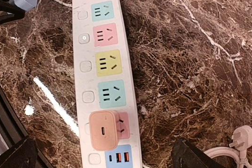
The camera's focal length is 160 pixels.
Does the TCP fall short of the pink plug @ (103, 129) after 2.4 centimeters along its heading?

yes

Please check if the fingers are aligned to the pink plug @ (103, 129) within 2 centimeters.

no

